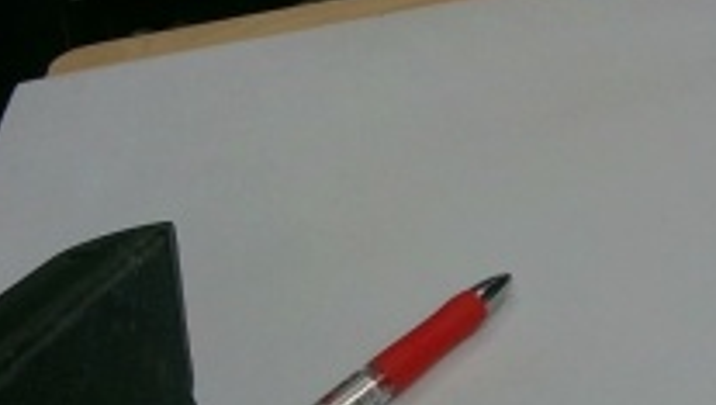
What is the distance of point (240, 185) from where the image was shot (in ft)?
1.039

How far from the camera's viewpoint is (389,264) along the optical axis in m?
0.258

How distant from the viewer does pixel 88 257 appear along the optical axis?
0.274 feet

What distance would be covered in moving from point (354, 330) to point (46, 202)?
0.162 m

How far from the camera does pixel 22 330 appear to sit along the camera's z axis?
0.070 metres

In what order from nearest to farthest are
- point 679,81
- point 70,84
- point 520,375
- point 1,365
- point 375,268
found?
point 1,365, point 520,375, point 375,268, point 679,81, point 70,84

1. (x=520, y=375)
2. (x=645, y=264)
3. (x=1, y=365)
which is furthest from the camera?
(x=645, y=264)

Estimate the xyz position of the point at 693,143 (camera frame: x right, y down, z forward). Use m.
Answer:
(0.135, -0.024, 0.288)

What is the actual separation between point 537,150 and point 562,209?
42 mm

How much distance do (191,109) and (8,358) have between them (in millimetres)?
325

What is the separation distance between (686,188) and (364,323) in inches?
5.10

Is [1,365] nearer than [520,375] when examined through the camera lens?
Yes

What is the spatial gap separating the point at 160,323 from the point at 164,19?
1.951 m

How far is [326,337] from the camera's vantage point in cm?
23.4

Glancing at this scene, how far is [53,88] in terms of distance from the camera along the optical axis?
0.429 m

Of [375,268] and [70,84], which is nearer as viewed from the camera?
[375,268]

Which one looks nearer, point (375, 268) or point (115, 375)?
point (115, 375)

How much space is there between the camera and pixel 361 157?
320 millimetres

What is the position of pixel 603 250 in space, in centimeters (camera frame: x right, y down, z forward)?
(8.3, 1.6, 24.4)

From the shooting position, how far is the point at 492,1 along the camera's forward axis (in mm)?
447

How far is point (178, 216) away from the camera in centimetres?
30.5

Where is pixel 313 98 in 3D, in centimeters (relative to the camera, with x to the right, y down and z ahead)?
(-2.0, -5.0, 37.3)

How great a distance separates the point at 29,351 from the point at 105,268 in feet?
0.047
